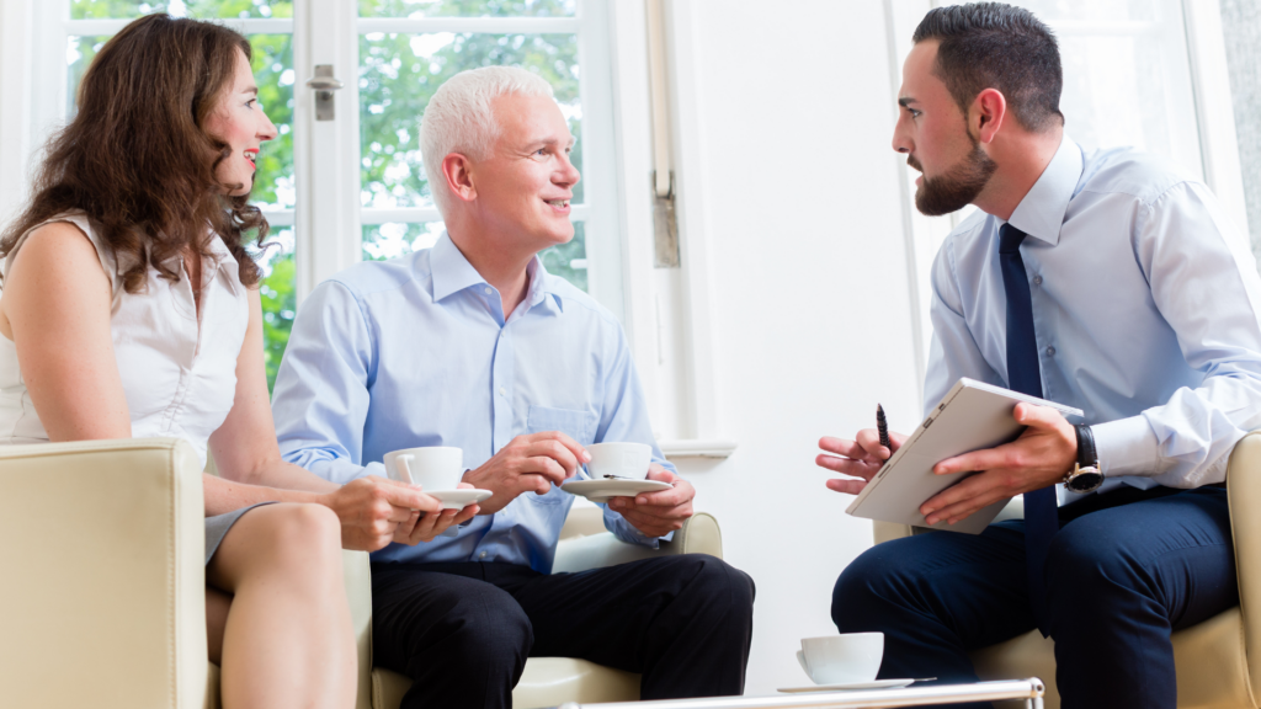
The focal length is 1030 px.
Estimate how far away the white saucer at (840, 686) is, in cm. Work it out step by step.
Edge pixels: (777, 690), (914, 682)
True size: about 14.1 cm
Apparent size = sqrt((914 - 777)^2 + (690 - 682)^2) = 137 px
Distance = focal length * true size / apparent size = 1030 * 14.1 / 137 = 106.0 cm
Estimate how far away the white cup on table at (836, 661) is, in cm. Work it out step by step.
Edge pixels: (798, 658), (883, 652)
True size: about 9.2 cm
Apparent size = sqrt((883 - 798)^2 + (658 - 652)^2) = 85 px
Distance = focal length * true size / apparent size = 1030 * 9.2 / 85 = 111.5 cm
